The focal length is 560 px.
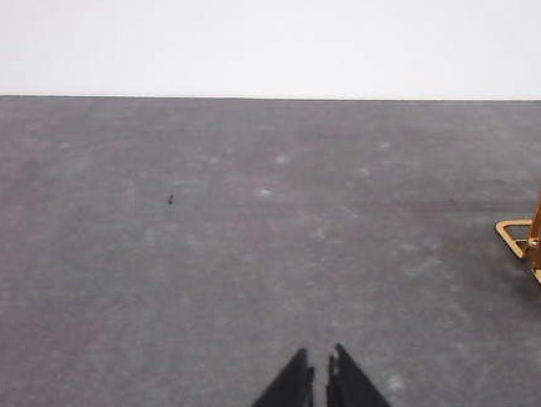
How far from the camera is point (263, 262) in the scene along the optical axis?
390mm

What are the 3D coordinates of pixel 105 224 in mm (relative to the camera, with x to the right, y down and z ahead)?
(-124, 16, 441)

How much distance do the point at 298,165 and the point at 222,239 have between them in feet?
0.491

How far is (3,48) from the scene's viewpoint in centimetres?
70.9

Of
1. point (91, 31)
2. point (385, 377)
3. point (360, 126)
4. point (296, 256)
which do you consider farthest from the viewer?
point (91, 31)

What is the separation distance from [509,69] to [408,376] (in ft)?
1.766

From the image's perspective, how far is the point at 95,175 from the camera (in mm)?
518

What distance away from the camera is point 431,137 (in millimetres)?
608

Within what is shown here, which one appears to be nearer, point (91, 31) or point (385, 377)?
point (385, 377)

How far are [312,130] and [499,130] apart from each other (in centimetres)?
21.4

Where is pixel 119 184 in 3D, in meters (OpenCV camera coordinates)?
(-0.130, -0.016, 0.504)

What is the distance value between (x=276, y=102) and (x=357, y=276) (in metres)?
0.389

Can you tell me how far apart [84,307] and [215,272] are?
0.082 metres

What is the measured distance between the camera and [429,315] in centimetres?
33.6

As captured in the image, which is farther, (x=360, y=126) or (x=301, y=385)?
(x=360, y=126)

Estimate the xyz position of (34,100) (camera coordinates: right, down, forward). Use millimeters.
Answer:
(-280, -122, 715)

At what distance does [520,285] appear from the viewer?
0.362 m

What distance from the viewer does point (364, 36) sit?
2.266 feet

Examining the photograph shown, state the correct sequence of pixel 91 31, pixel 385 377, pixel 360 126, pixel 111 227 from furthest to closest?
pixel 91 31, pixel 360 126, pixel 111 227, pixel 385 377

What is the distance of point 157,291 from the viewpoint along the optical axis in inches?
14.26

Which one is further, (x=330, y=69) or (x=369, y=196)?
(x=330, y=69)

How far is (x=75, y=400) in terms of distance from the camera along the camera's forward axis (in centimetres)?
28.3

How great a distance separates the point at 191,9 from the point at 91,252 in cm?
38.2
